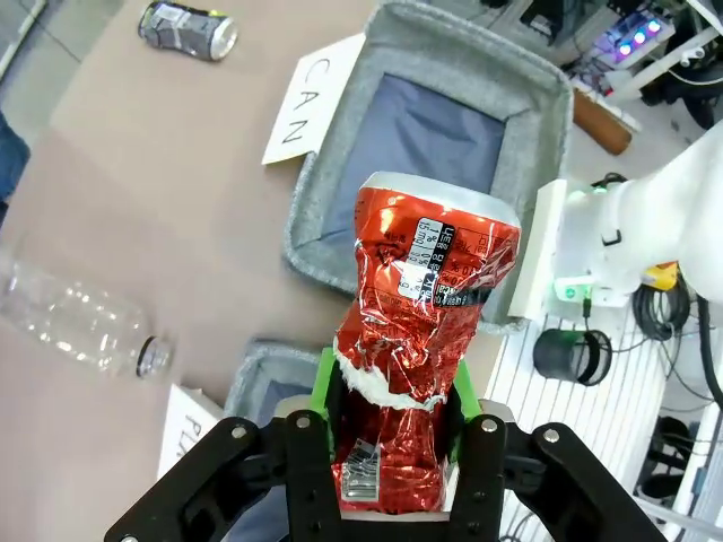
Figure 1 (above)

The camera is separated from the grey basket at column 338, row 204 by 41 centimetres.
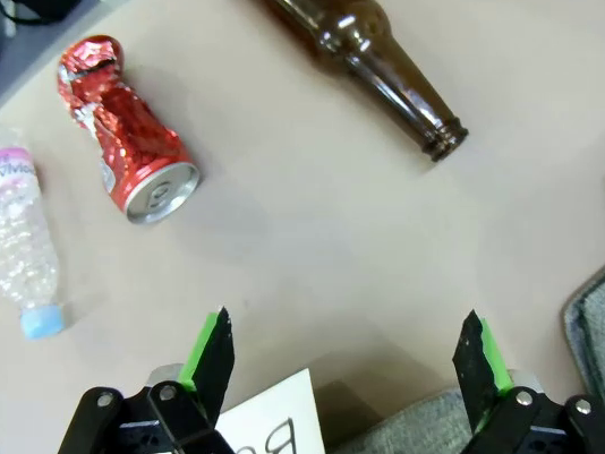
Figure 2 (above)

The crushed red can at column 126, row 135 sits 22 centimetres from the camera.
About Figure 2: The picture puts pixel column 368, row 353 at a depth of 23 centimetres.
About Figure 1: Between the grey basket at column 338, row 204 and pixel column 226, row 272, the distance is 13 centimetres.
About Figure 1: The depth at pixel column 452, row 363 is 11 centimetres.
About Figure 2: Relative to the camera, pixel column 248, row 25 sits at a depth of 26 centimetres.
